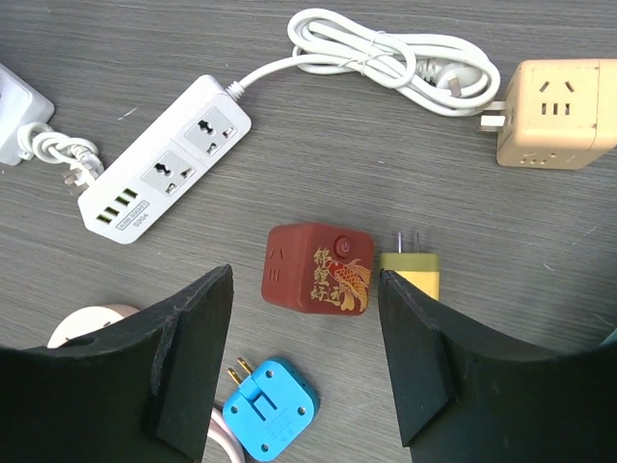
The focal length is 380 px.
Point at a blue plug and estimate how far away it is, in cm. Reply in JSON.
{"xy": [270, 410], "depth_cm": 28.3}
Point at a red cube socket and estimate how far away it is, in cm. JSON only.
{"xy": [318, 268], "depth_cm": 23.3}
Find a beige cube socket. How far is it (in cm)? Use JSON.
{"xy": [559, 114], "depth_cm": 22.5}
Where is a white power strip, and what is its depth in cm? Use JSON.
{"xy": [164, 174], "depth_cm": 30.9}
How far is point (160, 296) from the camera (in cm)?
33.6
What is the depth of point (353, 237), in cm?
24.8
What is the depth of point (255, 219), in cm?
32.5
